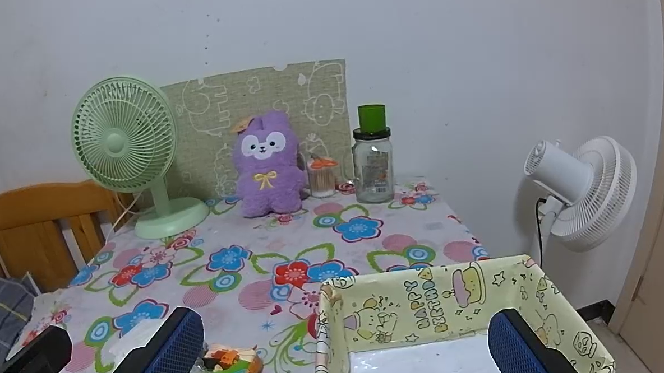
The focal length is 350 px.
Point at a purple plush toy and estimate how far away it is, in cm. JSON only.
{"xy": [264, 156], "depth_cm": 64.9}
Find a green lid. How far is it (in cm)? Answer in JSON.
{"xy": [370, 116], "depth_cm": 61.0}
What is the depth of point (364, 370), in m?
0.297
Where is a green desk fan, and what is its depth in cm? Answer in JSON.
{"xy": [121, 128], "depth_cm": 47.9}
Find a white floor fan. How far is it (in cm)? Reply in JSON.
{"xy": [589, 184], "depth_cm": 63.2}
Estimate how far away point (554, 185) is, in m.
0.665
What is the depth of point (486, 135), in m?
0.783
